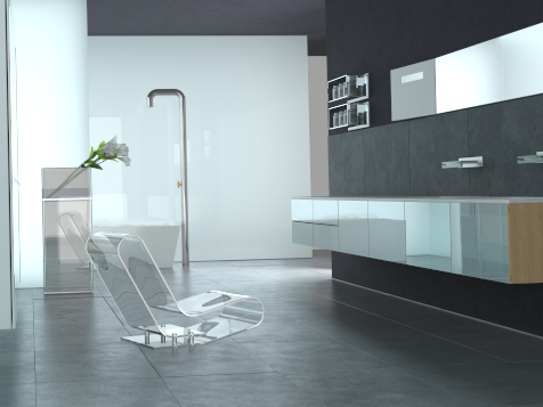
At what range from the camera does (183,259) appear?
631 inches

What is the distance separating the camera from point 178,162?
1673cm

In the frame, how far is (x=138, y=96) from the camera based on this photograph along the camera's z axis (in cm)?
1657

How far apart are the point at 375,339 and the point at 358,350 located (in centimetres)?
58

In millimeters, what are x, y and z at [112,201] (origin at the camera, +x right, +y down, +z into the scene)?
(-2614, -35, 16482)

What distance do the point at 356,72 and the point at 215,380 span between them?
654 cm

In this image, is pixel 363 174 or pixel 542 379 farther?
pixel 363 174

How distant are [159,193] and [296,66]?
317 centimetres

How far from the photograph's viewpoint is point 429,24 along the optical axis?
10009 millimetres

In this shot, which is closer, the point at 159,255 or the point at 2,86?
the point at 2,86

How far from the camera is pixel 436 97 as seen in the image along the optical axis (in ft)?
32.2

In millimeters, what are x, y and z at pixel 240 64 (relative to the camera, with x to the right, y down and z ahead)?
(-529, -2337, 16973)

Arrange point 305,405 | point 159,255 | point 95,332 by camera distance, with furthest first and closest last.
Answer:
point 159,255 → point 95,332 → point 305,405

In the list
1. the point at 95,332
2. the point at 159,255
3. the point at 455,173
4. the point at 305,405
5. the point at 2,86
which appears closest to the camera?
the point at 305,405

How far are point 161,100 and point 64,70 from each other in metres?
4.21

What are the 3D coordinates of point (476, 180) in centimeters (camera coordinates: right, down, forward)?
(177, -20, 907)

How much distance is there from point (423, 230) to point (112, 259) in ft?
8.32

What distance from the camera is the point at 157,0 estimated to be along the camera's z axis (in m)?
13.6

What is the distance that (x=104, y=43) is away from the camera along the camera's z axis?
16424mm

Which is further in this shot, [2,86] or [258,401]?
[2,86]

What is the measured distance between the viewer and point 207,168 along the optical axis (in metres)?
16.8

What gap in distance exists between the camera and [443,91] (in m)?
9.64

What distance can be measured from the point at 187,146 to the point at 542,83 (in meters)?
9.54
